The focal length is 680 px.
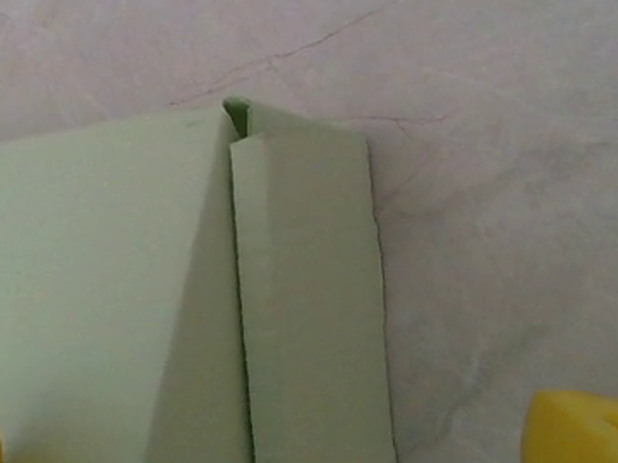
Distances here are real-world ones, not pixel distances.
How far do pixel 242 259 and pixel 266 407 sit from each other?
2.1 cm

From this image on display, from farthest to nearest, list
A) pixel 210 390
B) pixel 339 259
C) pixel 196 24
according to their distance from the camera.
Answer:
pixel 196 24
pixel 339 259
pixel 210 390

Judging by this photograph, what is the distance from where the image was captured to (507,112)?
0.403 ft

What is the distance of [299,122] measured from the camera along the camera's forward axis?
0.111m

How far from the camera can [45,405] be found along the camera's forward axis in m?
0.097

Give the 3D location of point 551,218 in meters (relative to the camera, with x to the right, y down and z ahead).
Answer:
(0.042, -0.002, 0.121)

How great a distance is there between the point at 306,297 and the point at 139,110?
82 mm

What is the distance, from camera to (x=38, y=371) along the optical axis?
0.101 meters

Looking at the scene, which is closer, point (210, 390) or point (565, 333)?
point (210, 390)

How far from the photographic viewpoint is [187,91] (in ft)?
0.511

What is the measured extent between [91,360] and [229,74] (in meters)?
0.078

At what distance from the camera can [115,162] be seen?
111mm

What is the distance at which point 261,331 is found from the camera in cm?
9.7

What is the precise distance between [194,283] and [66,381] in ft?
0.080

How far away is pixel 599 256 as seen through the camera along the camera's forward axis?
0.119m

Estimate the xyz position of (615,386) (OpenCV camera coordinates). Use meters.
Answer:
(0.051, 0.026, 0.120)

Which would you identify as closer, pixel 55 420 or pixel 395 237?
pixel 55 420

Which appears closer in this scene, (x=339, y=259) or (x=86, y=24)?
(x=339, y=259)

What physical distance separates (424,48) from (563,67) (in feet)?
0.082

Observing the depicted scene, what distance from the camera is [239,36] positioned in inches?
5.82

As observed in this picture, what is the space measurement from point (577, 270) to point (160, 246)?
0.071 metres

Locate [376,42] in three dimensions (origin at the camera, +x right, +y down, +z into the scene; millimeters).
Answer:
(13, -38, 133)

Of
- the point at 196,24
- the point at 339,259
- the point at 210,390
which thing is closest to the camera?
the point at 210,390
